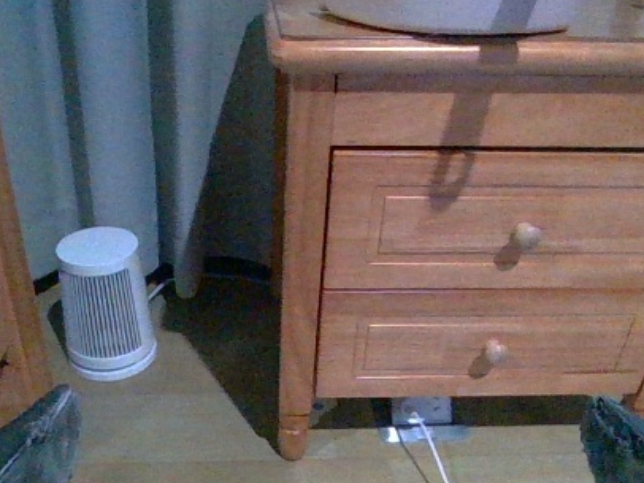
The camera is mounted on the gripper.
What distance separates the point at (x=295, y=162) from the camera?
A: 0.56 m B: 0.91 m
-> A: 0.56 m
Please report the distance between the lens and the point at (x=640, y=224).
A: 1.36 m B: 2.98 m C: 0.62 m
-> C: 0.62 m
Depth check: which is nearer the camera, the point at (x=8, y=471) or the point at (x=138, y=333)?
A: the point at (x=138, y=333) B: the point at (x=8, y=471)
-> B: the point at (x=8, y=471)
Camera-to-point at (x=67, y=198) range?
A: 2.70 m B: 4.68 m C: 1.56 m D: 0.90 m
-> D: 0.90 m
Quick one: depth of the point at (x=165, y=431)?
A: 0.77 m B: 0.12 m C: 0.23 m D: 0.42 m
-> A: 0.77 m
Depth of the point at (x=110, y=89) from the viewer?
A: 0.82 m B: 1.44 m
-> A: 0.82 m
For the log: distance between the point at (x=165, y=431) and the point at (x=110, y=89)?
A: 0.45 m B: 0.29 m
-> A: 0.45 m
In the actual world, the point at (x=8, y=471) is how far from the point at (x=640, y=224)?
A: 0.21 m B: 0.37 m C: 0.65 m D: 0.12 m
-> C: 0.65 m
